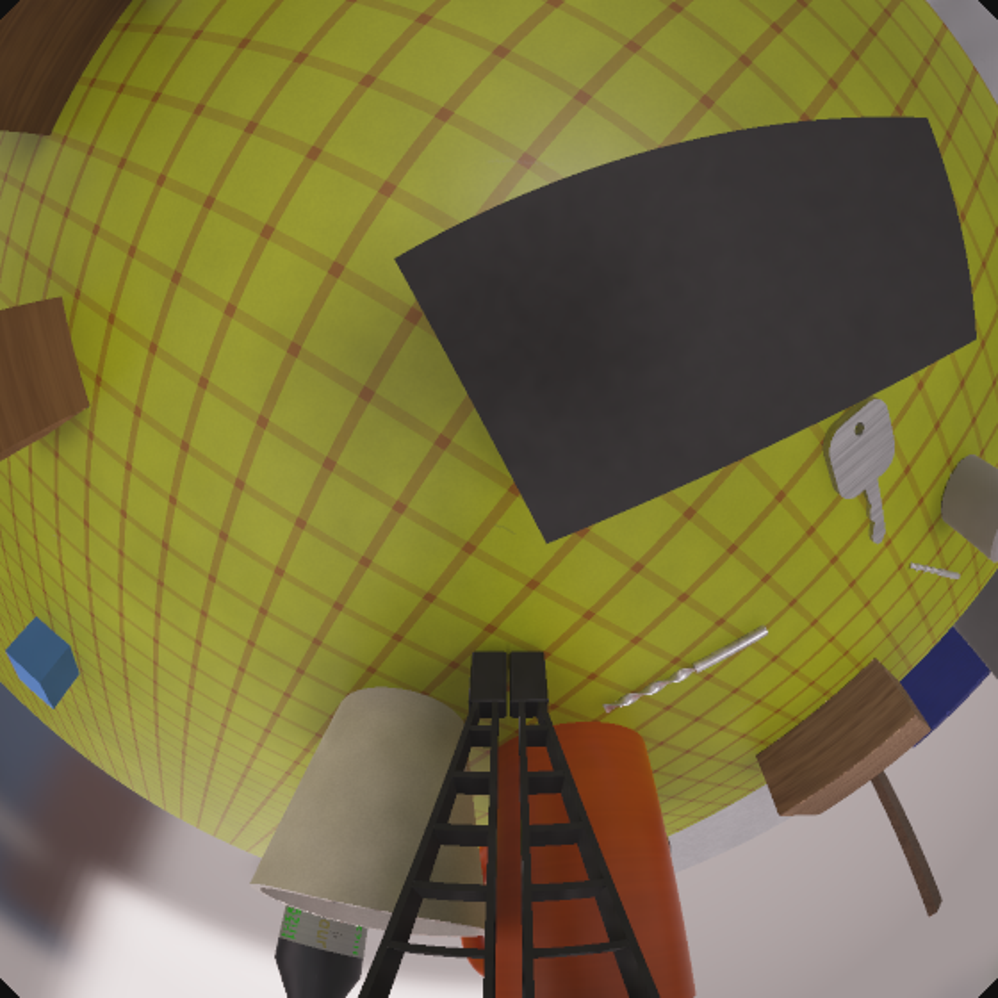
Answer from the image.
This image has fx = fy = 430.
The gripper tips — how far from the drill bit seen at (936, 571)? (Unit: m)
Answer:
around 0.179 m
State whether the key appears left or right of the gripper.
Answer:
right
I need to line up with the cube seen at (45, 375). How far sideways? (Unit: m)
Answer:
0.129 m left
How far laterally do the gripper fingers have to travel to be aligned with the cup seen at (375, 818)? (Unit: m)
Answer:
0.033 m left
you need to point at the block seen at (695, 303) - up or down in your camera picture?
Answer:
up
